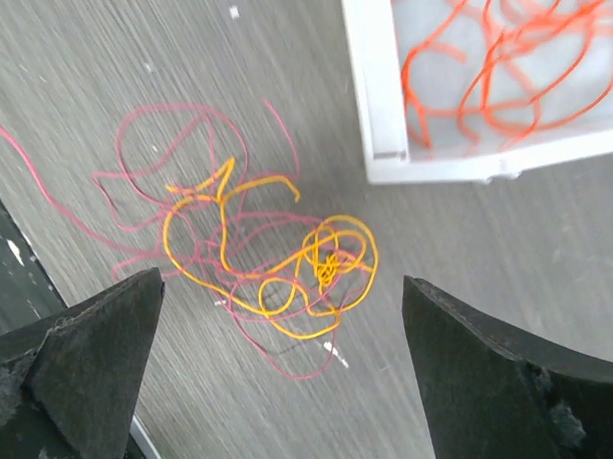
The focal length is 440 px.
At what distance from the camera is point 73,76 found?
0.26 m

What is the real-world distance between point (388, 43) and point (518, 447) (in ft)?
0.67

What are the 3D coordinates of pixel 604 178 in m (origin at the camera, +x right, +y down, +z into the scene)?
(0.199, -0.034, 0.297)

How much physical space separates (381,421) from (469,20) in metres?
0.28

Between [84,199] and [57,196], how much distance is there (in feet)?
0.06

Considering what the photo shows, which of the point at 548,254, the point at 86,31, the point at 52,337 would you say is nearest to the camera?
the point at 52,337

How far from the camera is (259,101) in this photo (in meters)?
0.27

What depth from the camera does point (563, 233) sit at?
302 mm

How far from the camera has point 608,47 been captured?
276 mm

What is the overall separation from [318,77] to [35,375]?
0.24 meters

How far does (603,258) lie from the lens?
0.31 meters

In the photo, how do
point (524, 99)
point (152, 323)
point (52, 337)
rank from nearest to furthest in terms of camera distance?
point (52, 337) < point (152, 323) < point (524, 99)

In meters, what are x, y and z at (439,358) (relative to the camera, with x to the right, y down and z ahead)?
(0.035, 0.034, 0.115)

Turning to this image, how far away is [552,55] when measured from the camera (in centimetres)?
27.7

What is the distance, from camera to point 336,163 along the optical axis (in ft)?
0.93

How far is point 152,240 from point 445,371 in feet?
0.74

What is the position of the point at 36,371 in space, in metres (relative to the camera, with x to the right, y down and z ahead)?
(-0.048, 0.025, 0.075)

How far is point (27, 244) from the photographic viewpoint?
0.28 metres

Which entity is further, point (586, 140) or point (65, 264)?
point (65, 264)

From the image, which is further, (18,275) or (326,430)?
(326,430)

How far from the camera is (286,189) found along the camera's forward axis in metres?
0.28

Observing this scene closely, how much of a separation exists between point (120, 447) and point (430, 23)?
27.2cm

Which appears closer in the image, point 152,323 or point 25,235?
point 152,323
